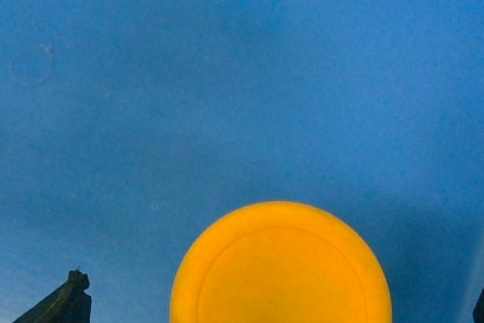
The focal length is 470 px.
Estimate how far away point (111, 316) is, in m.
0.151
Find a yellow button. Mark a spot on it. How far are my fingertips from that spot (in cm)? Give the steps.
Where the fingertips would meet: pixel (279, 298), depth ~ 10.1 cm
Yellow button: pixel (281, 312), depth ~ 7.9 cm
Ahead = object depth - fingertip depth = 7.9 - 10.1 = -2.2 cm
Right of the fingertips ~ -0.2 cm
Down from the fingertips ~ -0.3 cm
Distance = sqrt(ahead**2 + right**2 + down**2) = sqrt((-2.2)**2 + (-0.2)**2 + (-0.3)**2) = 2.2 cm
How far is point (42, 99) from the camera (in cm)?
17.0
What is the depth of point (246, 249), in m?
0.082
